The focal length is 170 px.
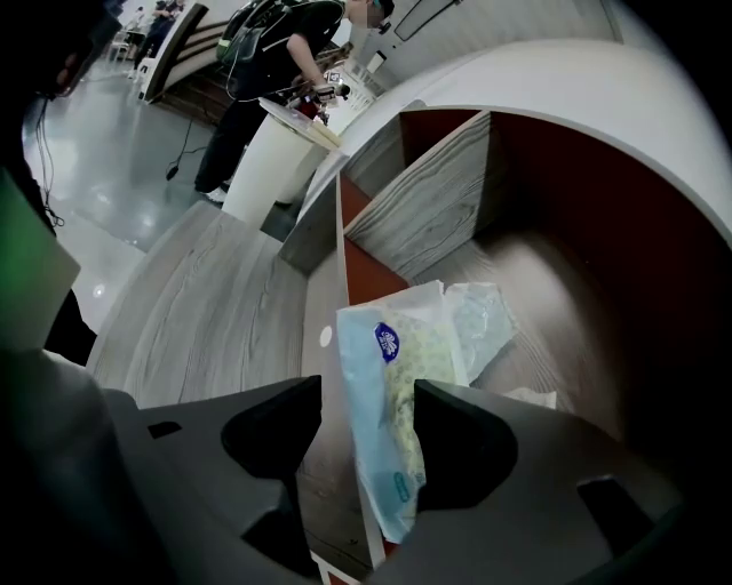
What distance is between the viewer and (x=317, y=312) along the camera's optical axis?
0.467 m

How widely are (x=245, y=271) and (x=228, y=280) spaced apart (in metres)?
0.062

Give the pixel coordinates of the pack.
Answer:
(394,423)

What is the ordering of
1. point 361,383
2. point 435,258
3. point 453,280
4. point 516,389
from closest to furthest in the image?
point 361,383
point 516,389
point 453,280
point 435,258

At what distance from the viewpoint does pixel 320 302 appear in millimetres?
475

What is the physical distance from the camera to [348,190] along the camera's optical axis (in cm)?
32.8

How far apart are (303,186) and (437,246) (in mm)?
1859

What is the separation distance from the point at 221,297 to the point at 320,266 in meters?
0.319

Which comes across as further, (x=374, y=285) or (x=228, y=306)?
(x=228, y=306)

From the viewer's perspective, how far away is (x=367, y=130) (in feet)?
3.700

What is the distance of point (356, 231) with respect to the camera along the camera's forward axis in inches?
7.47

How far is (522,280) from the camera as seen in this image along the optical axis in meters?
0.151

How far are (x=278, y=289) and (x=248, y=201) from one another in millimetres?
749

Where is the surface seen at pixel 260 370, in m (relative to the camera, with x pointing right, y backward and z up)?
(-0.241, -0.338, -0.180)

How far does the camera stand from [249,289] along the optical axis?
1.375ft

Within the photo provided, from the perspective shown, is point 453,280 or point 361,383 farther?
point 453,280

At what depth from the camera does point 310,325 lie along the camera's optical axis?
0.470m

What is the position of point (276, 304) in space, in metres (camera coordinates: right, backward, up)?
(-0.259, -0.465, -0.036)
